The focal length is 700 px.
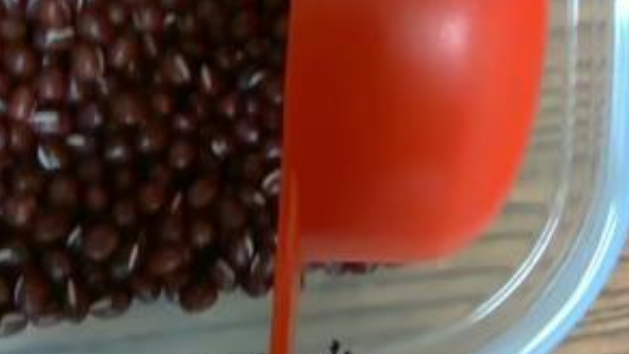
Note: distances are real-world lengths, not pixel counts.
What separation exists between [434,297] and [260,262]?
0.079 m

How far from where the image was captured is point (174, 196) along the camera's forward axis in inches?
5.28

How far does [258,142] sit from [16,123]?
0.148 ft

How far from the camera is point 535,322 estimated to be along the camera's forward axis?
0.210 meters

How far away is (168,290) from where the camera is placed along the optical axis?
0.134m

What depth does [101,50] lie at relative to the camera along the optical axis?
13.0cm

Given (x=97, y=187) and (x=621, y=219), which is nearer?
(x=97, y=187)

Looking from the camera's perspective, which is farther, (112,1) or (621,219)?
(621,219)

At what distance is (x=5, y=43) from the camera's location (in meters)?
0.123

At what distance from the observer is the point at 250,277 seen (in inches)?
5.37

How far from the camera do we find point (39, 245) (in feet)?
0.415

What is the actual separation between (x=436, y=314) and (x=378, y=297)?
0.063 ft

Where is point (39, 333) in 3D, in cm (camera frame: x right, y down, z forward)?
(-6.7, 3.8, 16.9)

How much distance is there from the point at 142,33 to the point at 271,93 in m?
0.027

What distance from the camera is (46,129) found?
0.417ft

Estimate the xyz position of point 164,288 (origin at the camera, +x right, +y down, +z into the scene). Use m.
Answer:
(-0.029, 0.021, 0.135)

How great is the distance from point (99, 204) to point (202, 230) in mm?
20

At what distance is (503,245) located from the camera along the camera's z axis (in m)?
0.201

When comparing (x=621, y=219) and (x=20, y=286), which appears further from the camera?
(x=621, y=219)

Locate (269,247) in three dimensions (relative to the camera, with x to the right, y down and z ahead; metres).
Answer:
(-0.009, 0.014, 0.137)
